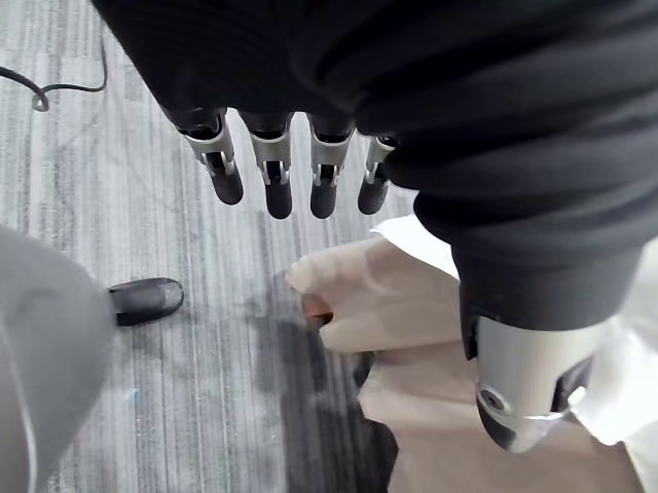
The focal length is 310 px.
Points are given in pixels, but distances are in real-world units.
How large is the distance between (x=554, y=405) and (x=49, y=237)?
2.160 feet

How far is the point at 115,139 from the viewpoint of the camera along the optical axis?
553 millimetres

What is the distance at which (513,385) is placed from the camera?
0.076 metres

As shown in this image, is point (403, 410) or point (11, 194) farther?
point (11, 194)

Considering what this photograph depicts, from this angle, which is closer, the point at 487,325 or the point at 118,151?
the point at 487,325

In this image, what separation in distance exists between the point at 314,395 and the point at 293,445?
0.286ft

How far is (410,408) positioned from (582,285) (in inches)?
12.85

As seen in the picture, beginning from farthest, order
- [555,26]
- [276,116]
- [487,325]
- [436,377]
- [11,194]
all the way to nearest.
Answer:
[11,194]
[436,377]
[276,116]
[487,325]
[555,26]

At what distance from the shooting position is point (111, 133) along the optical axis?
55.2 centimetres

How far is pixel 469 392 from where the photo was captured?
28.2 cm

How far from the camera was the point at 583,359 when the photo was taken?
6.8 cm

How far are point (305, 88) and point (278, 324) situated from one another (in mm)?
554

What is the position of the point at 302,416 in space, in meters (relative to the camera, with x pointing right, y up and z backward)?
(-0.063, -0.294, -0.570)

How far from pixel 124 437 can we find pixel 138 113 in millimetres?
550

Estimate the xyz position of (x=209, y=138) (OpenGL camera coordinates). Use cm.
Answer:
(-5.1, 4.7, -12.3)

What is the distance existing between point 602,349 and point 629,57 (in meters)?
0.201

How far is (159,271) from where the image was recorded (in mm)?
536

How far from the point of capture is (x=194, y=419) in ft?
1.685

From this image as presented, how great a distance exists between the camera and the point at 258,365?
22.16 inches

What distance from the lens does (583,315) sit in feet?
0.200

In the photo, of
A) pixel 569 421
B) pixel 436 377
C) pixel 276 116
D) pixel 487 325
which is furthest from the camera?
pixel 436 377

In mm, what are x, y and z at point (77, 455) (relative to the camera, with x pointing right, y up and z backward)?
(-382, -294, -454)

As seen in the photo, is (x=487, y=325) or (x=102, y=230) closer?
(x=487, y=325)
